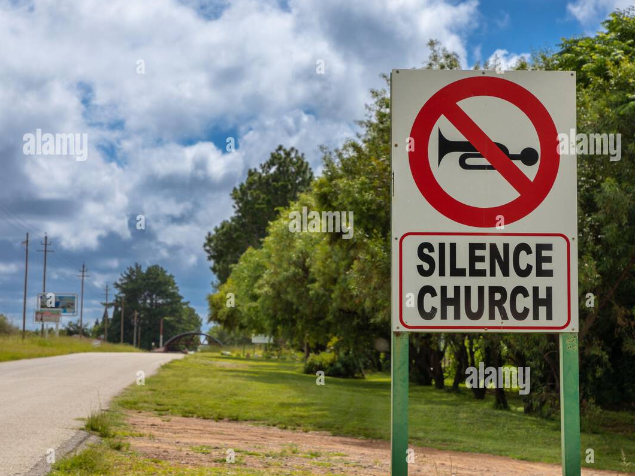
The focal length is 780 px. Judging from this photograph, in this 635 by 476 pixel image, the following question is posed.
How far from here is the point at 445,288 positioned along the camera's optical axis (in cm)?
437

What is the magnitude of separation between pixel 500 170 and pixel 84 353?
60571 mm

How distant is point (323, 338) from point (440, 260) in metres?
35.5

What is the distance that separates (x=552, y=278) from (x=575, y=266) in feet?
0.55

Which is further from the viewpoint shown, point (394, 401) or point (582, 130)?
point (582, 130)

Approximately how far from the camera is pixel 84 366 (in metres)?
35.6

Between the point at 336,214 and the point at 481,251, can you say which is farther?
the point at 336,214

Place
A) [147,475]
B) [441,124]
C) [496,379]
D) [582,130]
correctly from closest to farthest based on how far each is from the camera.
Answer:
[441,124] → [147,475] → [582,130] → [496,379]

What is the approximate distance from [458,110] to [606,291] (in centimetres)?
1599

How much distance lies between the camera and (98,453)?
9.21 meters

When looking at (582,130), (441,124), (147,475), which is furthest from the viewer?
(582,130)

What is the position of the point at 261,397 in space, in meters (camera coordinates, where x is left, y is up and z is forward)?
(1.74, -4.98, 24.27)

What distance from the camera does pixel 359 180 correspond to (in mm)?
23260

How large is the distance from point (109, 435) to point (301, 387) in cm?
1968

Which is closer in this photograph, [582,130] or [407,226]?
[407,226]

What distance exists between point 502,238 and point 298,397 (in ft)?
71.6

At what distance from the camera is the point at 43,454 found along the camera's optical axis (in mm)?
9466

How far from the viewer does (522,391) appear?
26.4 meters

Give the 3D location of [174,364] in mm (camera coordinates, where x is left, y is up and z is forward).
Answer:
(8620, -7628, 47109)

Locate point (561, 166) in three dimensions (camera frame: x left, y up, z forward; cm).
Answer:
(-137, 40, 440)

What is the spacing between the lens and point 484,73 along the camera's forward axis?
14.4ft

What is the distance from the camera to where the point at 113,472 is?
830 cm

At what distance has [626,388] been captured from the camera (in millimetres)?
25018
